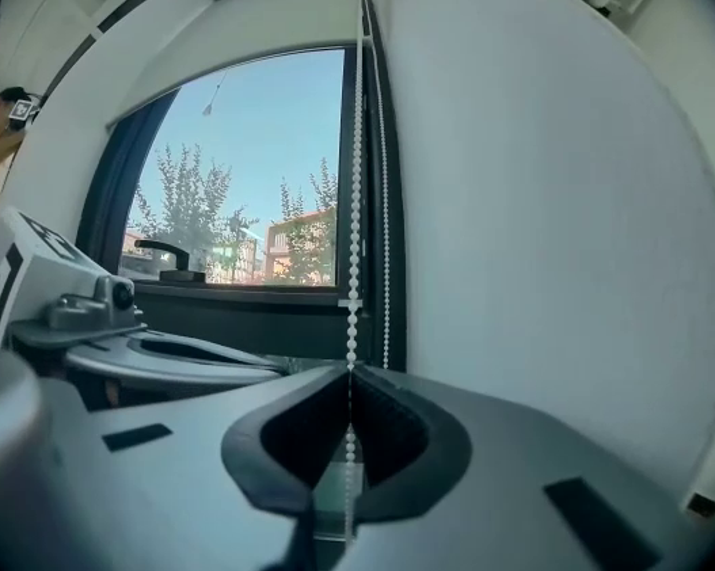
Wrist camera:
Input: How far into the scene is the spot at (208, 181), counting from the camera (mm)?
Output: I'd estimate 318 mm.
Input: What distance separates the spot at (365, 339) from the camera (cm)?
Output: The depth is 27.4 cm.
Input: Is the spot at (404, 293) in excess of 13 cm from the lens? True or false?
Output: True.
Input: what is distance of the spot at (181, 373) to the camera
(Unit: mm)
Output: Looks like 62 mm.
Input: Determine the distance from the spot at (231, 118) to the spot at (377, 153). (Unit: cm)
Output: Close to 35.1 cm.
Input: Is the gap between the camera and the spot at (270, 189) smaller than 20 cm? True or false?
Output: False.
